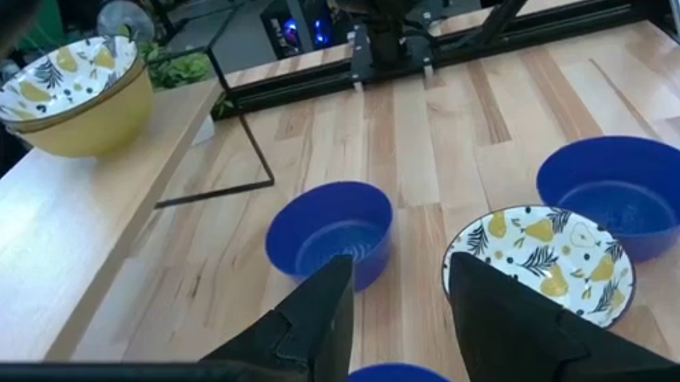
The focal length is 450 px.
Given the blue bowl at 329,233 and the surface at 496,110, the farther one from the lens is the surface at 496,110.
The photo places the floral bowl at 539,262 at a depth of 34.0 cm.
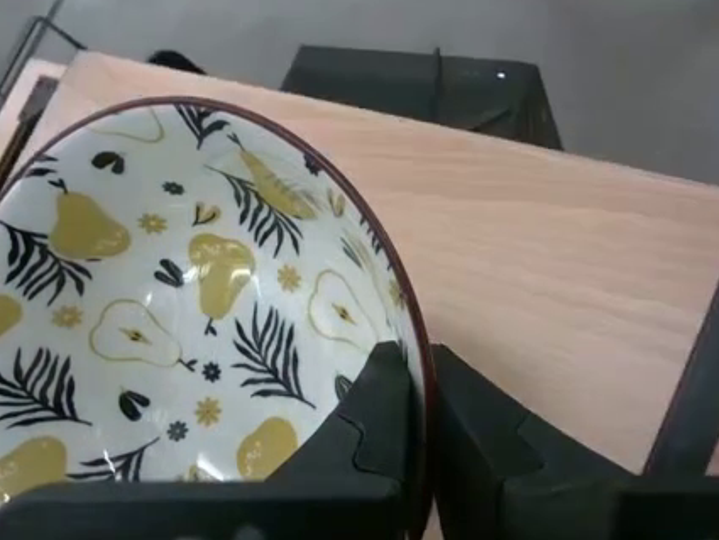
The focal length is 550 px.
The photo places the cream bowl at 163,327 at a depth of 15.4 cm.
